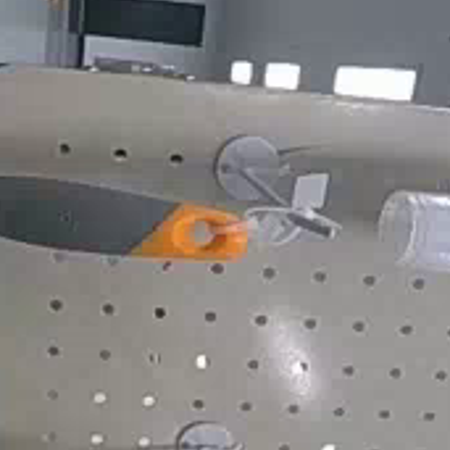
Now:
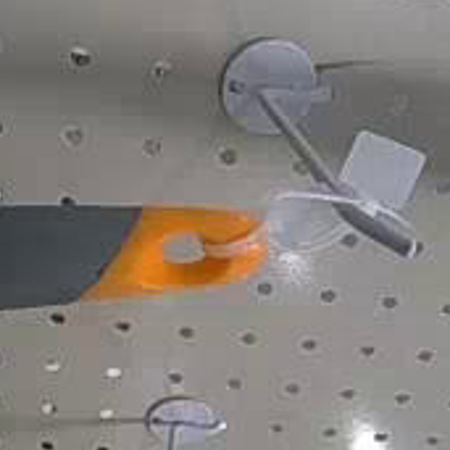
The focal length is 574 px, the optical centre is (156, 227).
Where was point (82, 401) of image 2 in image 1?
[124, 431]
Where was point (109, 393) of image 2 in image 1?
[145, 421]
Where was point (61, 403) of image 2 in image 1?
[108, 434]
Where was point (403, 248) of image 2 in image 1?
[326, 231]
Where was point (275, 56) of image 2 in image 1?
[250, 147]
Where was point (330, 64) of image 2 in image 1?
[288, 150]
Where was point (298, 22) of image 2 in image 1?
[263, 124]
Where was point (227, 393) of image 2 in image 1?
[241, 416]
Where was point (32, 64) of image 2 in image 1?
[88, 161]
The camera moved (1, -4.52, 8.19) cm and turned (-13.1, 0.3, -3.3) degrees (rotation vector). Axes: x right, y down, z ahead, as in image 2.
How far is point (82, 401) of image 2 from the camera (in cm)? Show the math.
Same point in image 1: (124, 431)
Lens distortion: small
Corrected for the turn = (124, 431) rotated by (13.1, -0.3, 3.3) degrees = (115, 290)
Shift in y = 290 - 401 = -111 px
Pixels from centre = 290 - 227 = 63 px
Depth = (focal length × move down - pixels from centre × move ahead) / shift = (574 × (-4.52) - 63 × 8.19) / (-111) = (-2594.48 - 515.97) / (-111) = -3110.45 / (-111) = 28.0 cm
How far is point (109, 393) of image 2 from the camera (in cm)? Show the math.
Same point in image 1: (145, 421)
Lens distortion: small
Corrected for the turn = (145, 421) rotated by (13.1, -0.3, 3.3) degrees = (136, 282)
Shift in y = 282 - 393 = -111 px
Pixels from centre = 282 - 227 = 55 px
Depth = (focal length × move down - pixels from centre × move ahead) / shift = (574 × (-4.52) - 55 × 8.19) / (-111) = (-2594.48 - 450.45) / (-111) = -3044.93 / (-111) = 27.4 cm
